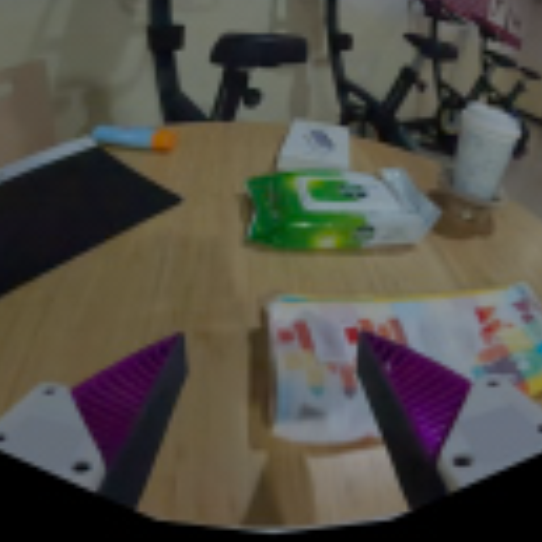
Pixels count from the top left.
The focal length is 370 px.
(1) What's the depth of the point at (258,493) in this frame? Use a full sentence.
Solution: The point at (258,493) has a depth from the camera of 193 millimeters.
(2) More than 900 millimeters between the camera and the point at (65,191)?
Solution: no
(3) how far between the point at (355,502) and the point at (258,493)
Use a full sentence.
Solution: The point at (258,493) lies at a distance from the point at (355,502) of about 59 millimeters.
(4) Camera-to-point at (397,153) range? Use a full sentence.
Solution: The point at (397,153) is at a depth of 639 millimeters.
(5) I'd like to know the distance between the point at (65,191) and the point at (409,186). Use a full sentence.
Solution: The distance from the point at (65,191) to the point at (409,186) is 433 millimeters.
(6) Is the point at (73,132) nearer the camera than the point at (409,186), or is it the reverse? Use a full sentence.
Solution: For the point at (73,132) versus the point at (409,186), closer to the camera is the point at (409,186).
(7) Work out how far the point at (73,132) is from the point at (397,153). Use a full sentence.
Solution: Measured in 3D, the distance from the point at (73,132) to the point at (397,153) is 1686 millimeters.
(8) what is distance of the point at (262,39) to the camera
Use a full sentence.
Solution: From the viewpoint of this photo, the point at (262,39) is 829 millimeters away.
